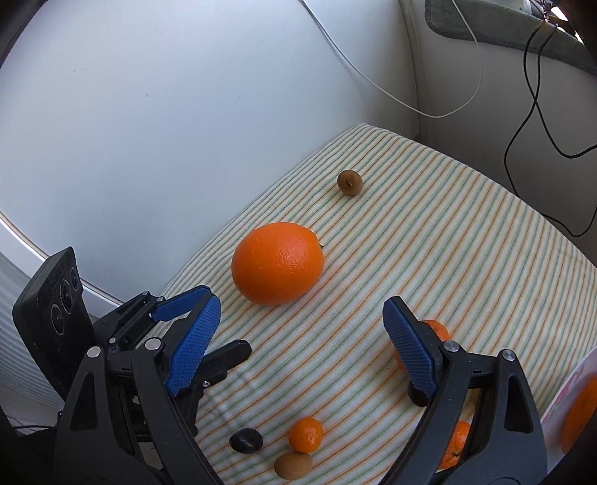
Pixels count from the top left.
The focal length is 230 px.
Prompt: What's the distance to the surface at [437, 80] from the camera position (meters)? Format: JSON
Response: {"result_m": 0.281}

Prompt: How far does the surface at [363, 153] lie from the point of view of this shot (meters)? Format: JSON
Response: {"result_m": 0.258}

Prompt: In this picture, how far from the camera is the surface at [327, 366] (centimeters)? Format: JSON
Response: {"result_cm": 15.0}

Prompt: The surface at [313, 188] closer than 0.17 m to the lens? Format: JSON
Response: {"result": false}

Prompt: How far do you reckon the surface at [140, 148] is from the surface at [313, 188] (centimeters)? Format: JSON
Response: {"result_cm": 19.0}

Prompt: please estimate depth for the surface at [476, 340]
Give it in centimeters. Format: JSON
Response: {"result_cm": 11.6}

